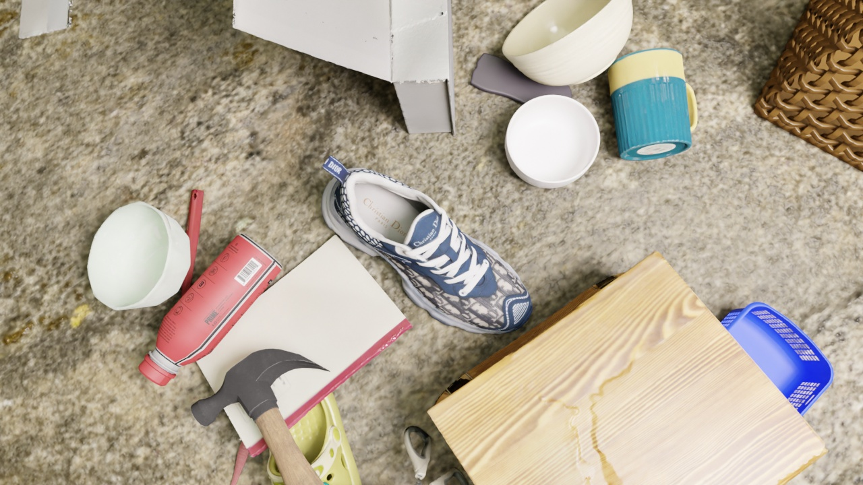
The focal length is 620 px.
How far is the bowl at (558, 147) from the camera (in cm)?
71.2
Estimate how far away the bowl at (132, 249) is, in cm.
67.9
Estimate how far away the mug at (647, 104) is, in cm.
71.1
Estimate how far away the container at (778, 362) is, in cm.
66.9
